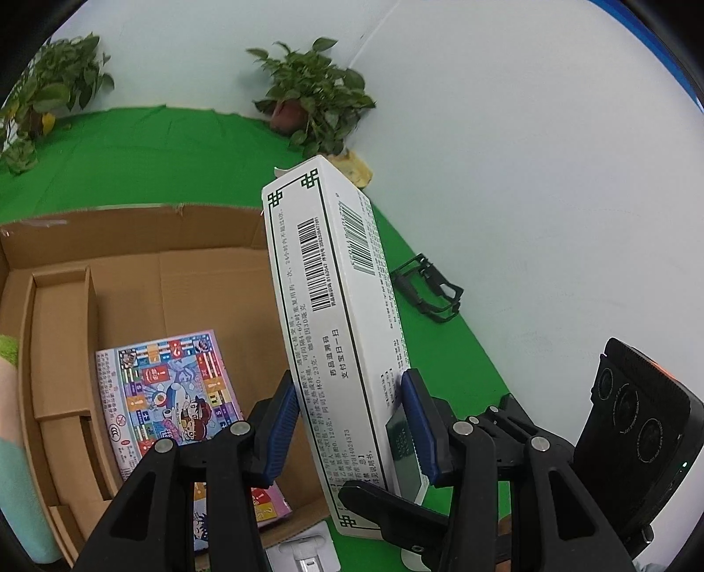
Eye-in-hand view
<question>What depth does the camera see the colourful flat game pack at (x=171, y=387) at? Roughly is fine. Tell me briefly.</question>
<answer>Depth: 20 centimetres.</answer>
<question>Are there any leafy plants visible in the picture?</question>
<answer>Yes, there are.</answer>
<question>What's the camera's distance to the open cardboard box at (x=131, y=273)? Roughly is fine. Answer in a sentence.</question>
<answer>Its depth is about 25 centimetres.</answer>
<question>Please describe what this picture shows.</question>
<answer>A black gripper holds a long white box with printed text and barcodes above a green surface, on which there are an open cardboard box containing a colourful flat pack and, further back, leafy plants near a pale wall.</answer>
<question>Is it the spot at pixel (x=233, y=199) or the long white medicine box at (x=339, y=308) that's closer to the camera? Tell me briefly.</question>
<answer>Going with the long white medicine box at (x=339, y=308).</answer>
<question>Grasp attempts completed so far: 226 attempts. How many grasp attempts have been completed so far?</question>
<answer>A total of 226 grasp attempts have been completed.</answer>
